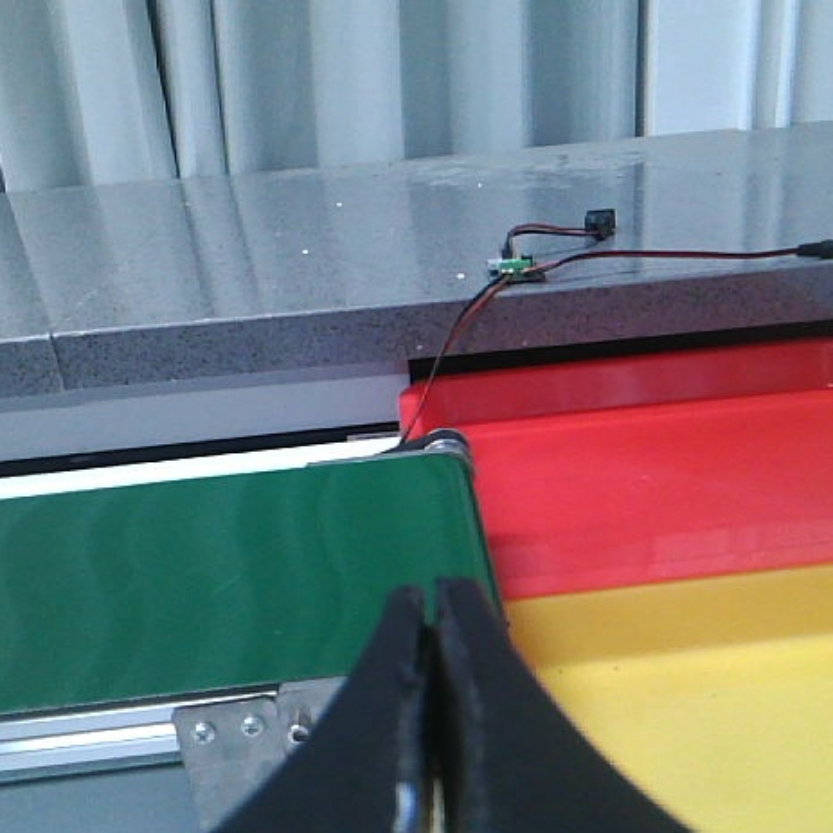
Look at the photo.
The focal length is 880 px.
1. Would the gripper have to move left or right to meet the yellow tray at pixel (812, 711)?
right
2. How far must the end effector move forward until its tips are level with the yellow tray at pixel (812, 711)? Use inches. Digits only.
7.4
